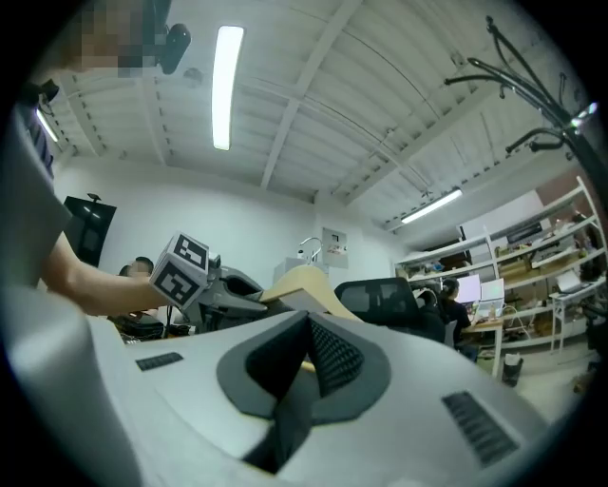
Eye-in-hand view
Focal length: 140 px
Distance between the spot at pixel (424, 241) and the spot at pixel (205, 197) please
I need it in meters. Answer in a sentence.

Going straight from the spot at pixel (424, 241) to the spot at pixel (205, 197) covers 4.55 m.

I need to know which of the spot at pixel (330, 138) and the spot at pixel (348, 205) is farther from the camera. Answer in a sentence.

Depth comparison of the spot at pixel (330, 138) and the spot at pixel (348, 205): the farther is the spot at pixel (348, 205).

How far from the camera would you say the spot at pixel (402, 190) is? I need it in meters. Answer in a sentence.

In this image, the depth of the spot at pixel (402, 190) is roughly 2.18 m.

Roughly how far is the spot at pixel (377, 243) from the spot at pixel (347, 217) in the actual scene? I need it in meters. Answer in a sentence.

The distance from the spot at pixel (377, 243) to the spot at pixel (347, 217) is 1.01 m.

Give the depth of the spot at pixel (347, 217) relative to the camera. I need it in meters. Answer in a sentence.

In camera coordinates, the spot at pixel (347, 217) has a depth of 2.41 m.

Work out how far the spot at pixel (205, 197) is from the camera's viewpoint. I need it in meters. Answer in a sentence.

The camera is separated from the spot at pixel (205, 197) by 1.70 m.

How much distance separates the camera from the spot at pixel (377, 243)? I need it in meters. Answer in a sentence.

The camera sees the spot at pixel (377, 243) at a depth of 2.84 m.

